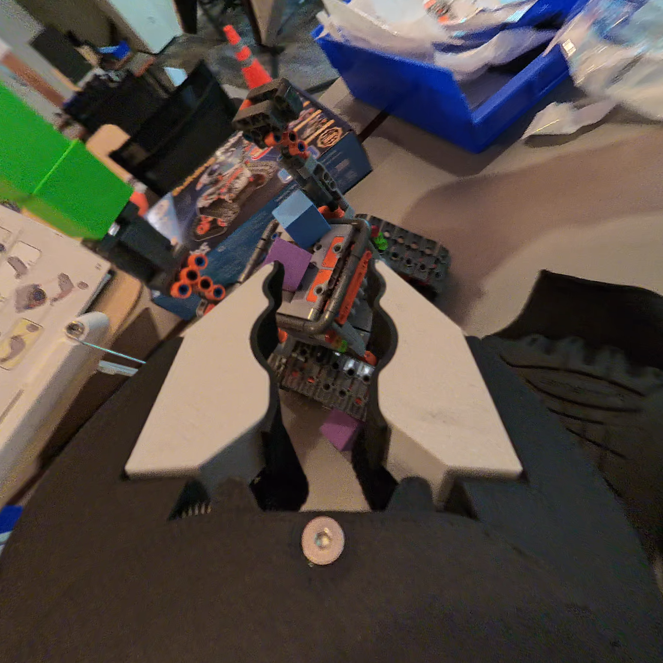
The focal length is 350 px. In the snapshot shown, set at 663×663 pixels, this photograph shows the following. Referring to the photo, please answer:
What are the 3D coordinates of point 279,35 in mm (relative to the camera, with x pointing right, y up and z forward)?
(-614, 3483, 3729)

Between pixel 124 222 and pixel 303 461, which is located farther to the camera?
pixel 303 461

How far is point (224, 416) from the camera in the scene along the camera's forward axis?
2.88 inches

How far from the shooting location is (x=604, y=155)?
0.922 ft

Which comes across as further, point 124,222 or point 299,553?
point 124,222

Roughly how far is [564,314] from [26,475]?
689 mm

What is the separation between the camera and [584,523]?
5.8cm

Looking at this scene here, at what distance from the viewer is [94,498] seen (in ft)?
0.197

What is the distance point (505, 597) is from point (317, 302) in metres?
0.179

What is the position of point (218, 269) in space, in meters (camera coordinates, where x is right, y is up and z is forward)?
(-0.143, 0.081, 0.428)

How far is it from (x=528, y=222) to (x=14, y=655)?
13.69 inches

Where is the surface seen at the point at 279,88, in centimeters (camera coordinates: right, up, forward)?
(-2.6, 12.2, 16.2)

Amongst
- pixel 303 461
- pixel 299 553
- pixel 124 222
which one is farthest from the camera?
pixel 303 461

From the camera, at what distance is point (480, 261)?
29.8 centimetres

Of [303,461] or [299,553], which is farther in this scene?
[303,461]

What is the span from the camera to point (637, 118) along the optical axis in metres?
0.280

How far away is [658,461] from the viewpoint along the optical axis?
17.9cm

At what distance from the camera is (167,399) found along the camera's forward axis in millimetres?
76

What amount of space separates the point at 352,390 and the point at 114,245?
0.170 metres

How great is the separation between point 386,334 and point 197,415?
5.4 centimetres

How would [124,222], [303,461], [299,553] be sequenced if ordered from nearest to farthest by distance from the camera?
[299,553]
[124,222]
[303,461]

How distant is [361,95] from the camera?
462 millimetres

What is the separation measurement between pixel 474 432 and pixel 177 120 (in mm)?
1362
